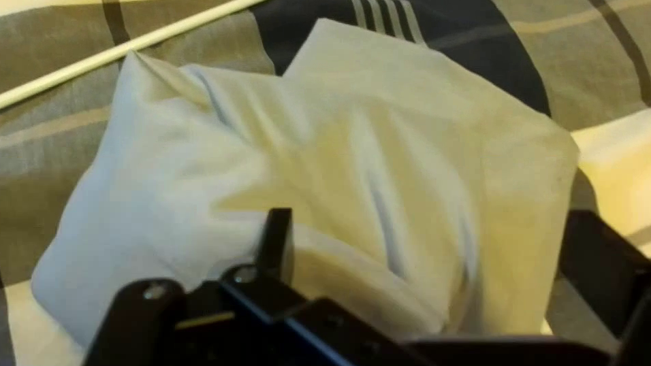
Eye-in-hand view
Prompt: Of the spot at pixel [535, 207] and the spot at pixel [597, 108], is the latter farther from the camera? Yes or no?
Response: yes

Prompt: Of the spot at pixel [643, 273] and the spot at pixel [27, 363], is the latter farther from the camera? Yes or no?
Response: yes

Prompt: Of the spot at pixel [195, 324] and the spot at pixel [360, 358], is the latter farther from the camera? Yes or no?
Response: no

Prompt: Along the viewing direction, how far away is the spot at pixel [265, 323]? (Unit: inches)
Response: 3.8

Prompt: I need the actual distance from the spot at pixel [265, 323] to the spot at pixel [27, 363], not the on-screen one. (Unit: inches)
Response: 7.4

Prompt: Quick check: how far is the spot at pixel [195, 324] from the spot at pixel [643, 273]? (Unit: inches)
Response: 4.2

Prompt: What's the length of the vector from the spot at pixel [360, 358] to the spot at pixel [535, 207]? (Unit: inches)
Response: 8.4

